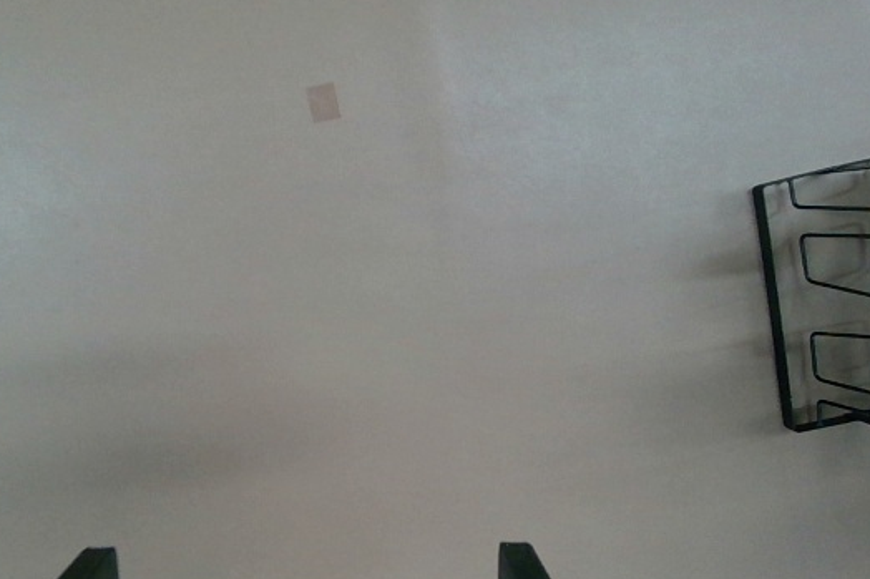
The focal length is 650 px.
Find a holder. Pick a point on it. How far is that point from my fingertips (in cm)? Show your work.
Where the fingertips would meet: at (311, 557), depth ≈ 16.4 cm
Holder: at (772, 307), depth ≈ 56.8 cm
Ahead = object depth − fingertip depth = 56.8 − 16.4 = 40.4 cm
Right of the fingertips ≈ 38.5 cm
Down from the fingertips ≈ -6.8 cm
Distance = √(ahead² + right² + down²) = √(40.4² + 38.5² + (-6.8)²) = 56.2 cm
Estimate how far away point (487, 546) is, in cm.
60.3
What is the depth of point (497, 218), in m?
0.56
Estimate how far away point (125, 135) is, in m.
0.54
